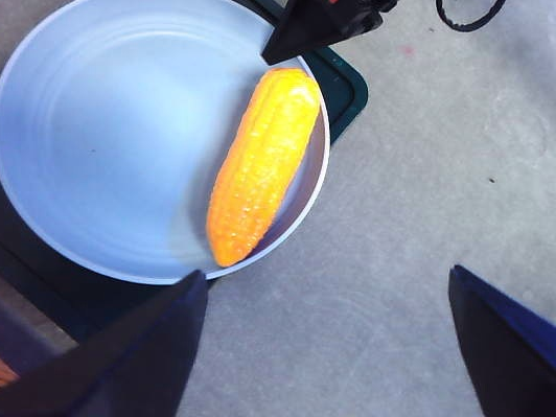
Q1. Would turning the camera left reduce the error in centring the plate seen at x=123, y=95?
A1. yes

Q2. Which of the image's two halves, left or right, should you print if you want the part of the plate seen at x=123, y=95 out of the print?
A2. right

